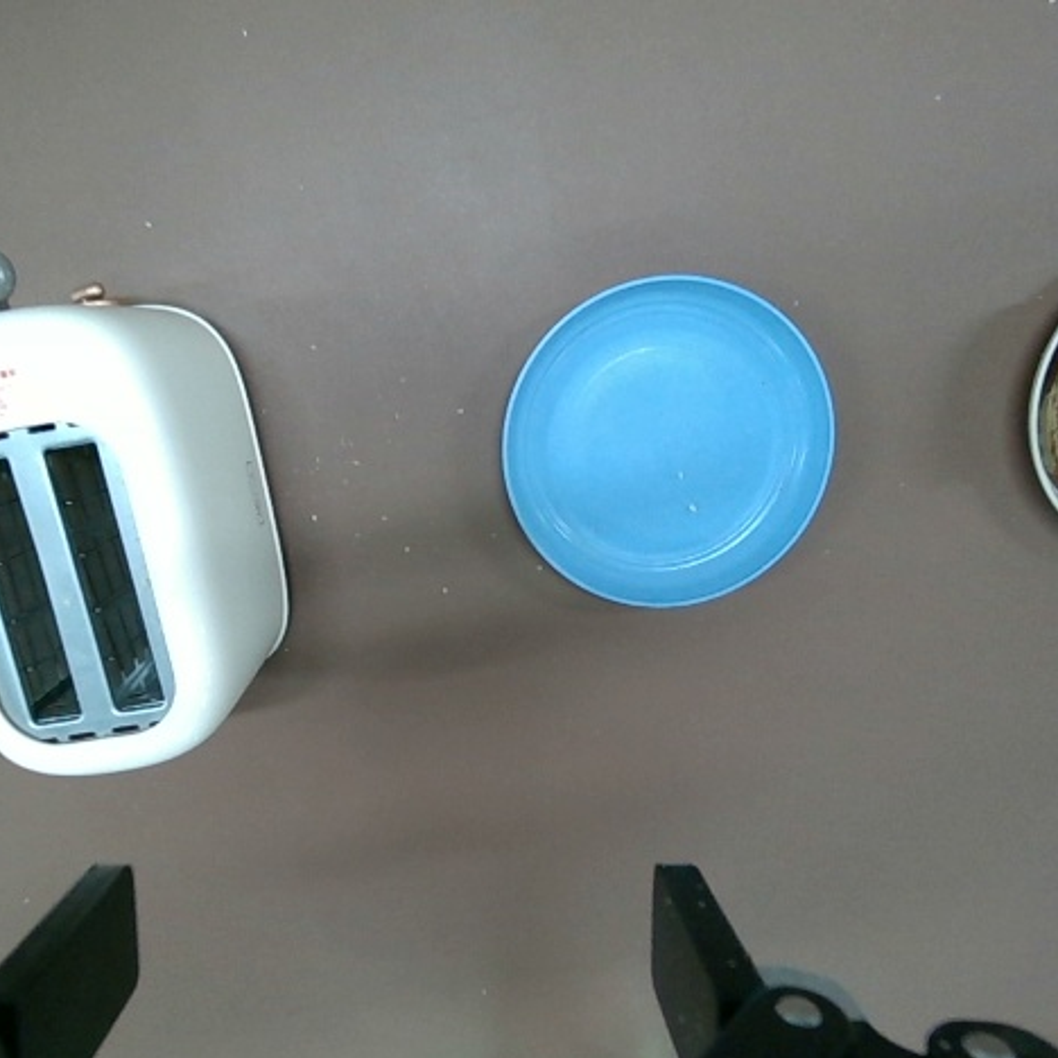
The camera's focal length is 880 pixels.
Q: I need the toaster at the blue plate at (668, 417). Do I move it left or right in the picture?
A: right
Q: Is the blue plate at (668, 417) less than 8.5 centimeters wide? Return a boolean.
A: false
